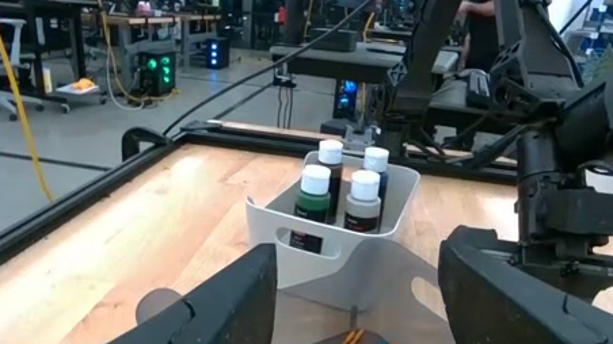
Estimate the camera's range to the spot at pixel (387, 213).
52.5 cm

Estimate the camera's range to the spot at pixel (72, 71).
408.7 cm

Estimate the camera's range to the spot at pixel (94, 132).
336.2 cm

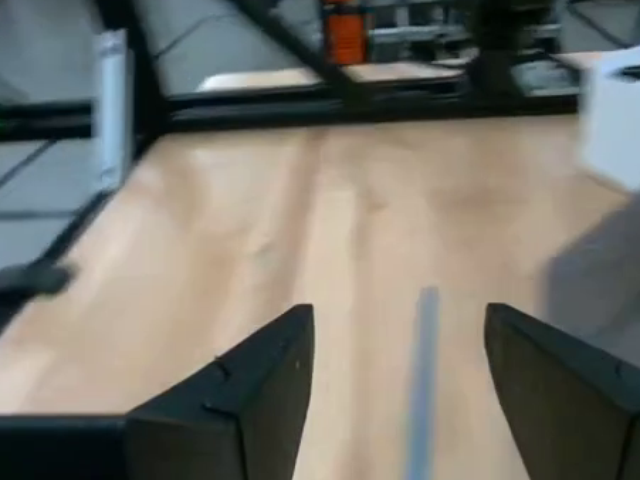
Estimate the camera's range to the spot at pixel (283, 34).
44.3 cm

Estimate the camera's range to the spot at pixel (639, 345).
23.1 cm

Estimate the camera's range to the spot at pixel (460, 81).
48.1 cm

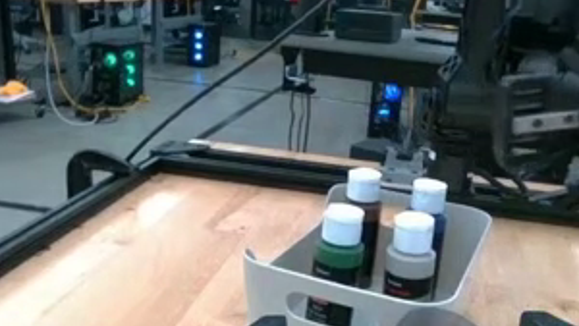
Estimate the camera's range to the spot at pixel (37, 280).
51.1 cm

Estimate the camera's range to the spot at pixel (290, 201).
73.9 cm

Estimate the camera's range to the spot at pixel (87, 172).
74.7 cm

